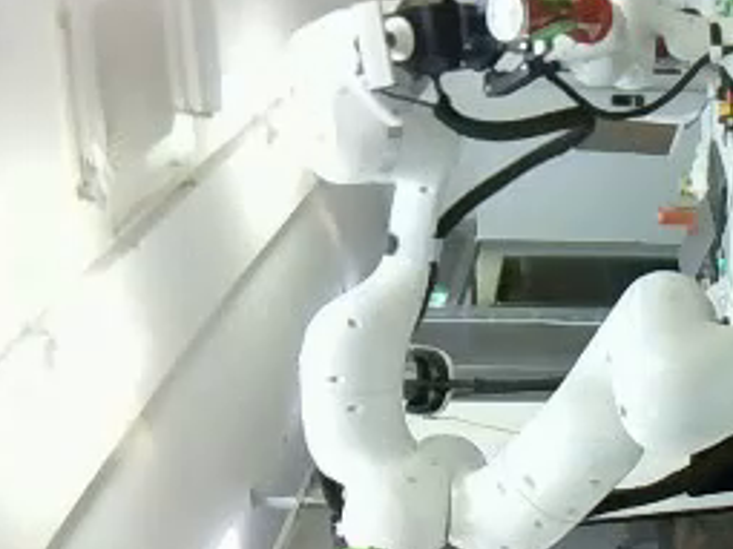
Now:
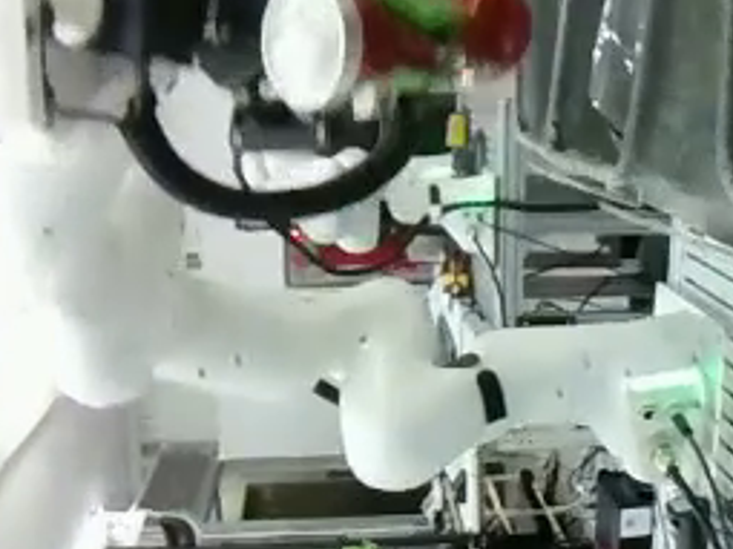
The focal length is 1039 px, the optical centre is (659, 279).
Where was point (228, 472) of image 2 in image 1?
[485, 252]
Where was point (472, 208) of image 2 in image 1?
out of view
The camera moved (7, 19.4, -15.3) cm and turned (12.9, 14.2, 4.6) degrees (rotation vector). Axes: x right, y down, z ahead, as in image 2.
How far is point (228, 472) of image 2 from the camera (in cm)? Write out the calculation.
In image 1: (485, 252)
Lens distortion: too large to triangulate
Depth by eye ≈ 505.2 cm
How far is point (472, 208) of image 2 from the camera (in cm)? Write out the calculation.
In image 1: out of view, so can't triangulate
Depth by eye ≈ 246.4 cm
